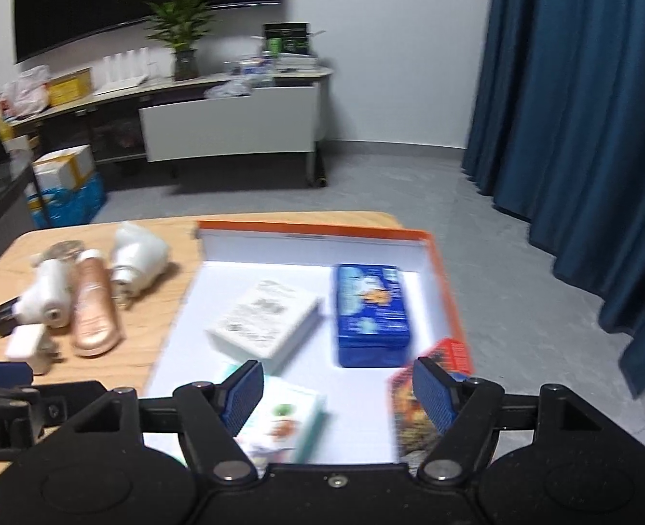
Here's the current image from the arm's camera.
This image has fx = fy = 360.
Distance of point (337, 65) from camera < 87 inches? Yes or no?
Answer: Yes.
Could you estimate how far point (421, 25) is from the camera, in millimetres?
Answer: ~1304 millimetres.
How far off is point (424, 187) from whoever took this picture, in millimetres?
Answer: ~1472 millimetres.
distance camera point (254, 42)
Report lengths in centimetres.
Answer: ~136.5 centimetres.
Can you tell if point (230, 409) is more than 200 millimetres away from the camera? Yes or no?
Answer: No.
